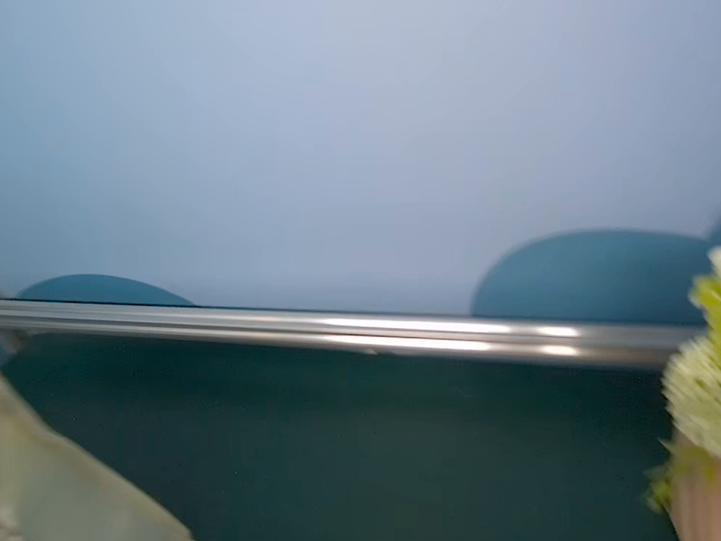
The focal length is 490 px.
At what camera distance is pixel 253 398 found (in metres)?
0.684

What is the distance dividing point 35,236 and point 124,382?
0.226 meters

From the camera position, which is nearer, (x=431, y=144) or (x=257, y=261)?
(x=431, y=144)

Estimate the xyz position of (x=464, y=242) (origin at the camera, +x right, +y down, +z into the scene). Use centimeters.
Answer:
(11.3, -2.6, 52.3)

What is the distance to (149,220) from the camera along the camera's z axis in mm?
652

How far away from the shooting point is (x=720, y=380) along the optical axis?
0.835ft

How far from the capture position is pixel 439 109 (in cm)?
45.1

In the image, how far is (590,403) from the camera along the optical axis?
0.576 m

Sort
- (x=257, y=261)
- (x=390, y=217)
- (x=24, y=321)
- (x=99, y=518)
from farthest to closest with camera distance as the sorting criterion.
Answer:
(x=24, y=321)
(x=257, y=261)
(x=390, y=217)
(x=99, y=518)

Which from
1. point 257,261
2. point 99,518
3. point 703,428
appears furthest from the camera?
point 257,261

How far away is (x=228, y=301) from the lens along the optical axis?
704 mm

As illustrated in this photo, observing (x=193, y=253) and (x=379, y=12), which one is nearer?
(x=379, y=12)

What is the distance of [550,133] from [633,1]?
0.341 ft

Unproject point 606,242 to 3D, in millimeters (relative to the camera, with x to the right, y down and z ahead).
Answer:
(243, -25, 472)

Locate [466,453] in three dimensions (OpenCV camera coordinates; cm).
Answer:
(12.7, 20.2, 55.7)

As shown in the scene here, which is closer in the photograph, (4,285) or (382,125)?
(382,125)

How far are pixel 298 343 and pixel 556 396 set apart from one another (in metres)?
0.343

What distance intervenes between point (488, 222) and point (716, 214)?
0.662ft

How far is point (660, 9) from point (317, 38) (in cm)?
26.9

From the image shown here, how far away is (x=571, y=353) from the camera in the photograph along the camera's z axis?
53.4 centimetres

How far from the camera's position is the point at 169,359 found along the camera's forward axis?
2.556 feet

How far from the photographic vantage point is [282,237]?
1.978 feet

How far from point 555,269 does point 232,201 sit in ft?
1.217
